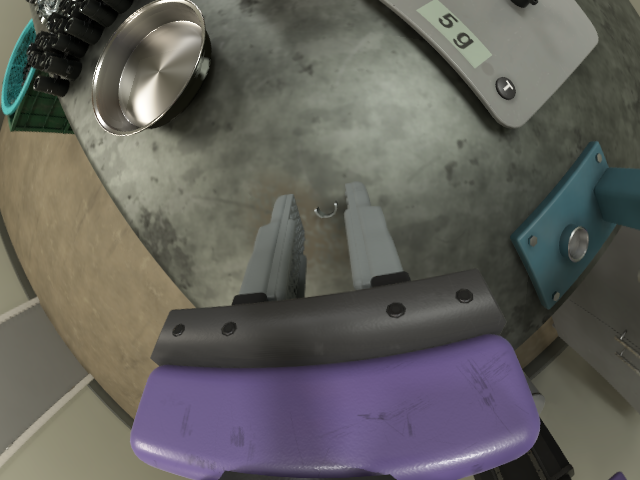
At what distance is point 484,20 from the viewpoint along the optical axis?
12.6 centimetres

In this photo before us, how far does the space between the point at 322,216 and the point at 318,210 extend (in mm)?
10

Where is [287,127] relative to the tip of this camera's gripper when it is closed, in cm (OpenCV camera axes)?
(-2.6, -6.3, 2.6)

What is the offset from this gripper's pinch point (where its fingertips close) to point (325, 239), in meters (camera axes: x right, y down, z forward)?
(0.002, 0.017, 0.041)

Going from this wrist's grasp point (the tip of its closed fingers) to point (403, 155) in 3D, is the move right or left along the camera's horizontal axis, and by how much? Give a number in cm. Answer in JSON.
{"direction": "right", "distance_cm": 5.7}

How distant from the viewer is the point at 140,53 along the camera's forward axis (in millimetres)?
159

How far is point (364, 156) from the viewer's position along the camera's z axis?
0.18 meters

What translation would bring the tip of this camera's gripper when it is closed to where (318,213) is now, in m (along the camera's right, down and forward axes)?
(-0.003, 0.000, 0.020)

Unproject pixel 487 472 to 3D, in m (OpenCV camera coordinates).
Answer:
(0.416, 0.577, 0.383)

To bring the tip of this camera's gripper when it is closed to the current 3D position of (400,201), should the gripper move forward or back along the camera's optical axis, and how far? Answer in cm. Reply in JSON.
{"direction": "forward", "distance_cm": 3.0}

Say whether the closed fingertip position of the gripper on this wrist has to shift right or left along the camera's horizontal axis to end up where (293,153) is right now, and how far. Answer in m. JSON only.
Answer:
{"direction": "left", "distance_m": 0.021}

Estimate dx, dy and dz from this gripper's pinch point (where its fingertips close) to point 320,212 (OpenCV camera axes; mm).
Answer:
(-2, -1, 29)

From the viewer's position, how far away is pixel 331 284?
0.20 m

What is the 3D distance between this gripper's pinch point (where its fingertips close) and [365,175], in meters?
0.05

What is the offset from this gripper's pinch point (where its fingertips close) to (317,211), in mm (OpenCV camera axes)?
(-4, -1, 21)

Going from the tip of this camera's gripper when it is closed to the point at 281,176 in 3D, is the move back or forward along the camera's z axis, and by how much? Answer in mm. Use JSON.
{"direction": "forward", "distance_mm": 34}

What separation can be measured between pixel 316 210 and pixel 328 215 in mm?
10

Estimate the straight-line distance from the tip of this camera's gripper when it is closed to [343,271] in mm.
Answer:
63

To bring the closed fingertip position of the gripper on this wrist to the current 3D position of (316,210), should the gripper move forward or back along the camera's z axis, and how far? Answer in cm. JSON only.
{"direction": "forward", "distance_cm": 1.9}
